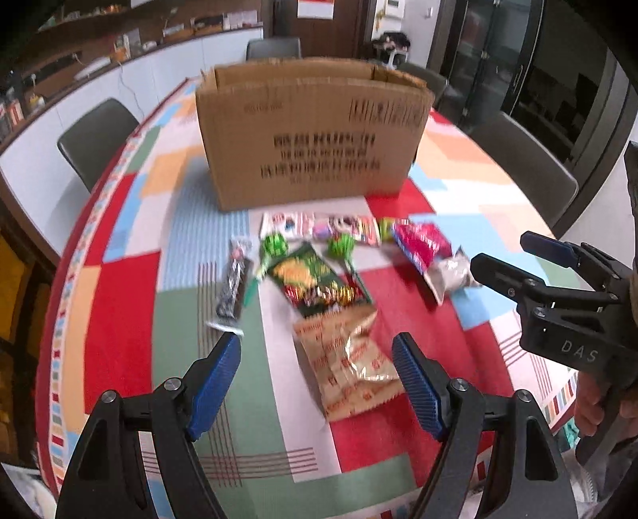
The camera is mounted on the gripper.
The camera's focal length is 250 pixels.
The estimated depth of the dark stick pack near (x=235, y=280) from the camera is 21 centimeters.
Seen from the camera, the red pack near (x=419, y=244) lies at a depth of 23 centimeters.
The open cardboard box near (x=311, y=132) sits 20 centimeters from the camera.
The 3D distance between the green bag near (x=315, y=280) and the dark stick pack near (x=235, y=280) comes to 7 centimeters.
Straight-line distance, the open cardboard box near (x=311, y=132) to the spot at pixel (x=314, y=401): 23 centimeters.
